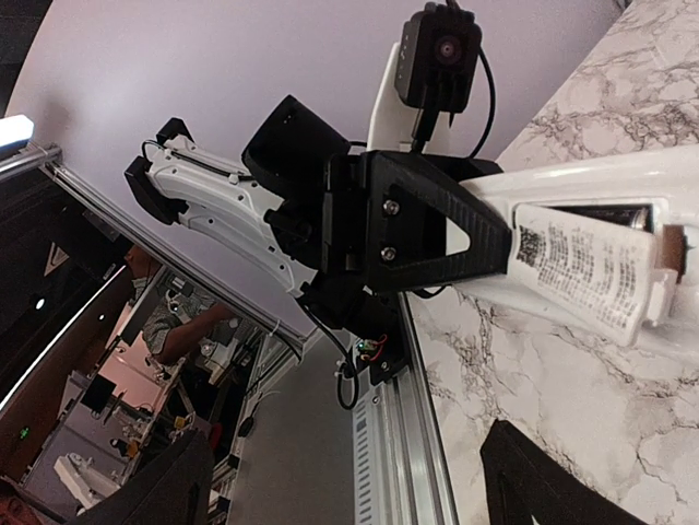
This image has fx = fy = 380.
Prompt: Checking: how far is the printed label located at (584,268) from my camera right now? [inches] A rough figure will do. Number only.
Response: 3

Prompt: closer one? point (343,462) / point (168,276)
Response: point (343,462)

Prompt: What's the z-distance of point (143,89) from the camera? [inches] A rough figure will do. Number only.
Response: 24

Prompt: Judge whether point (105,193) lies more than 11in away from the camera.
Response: yep

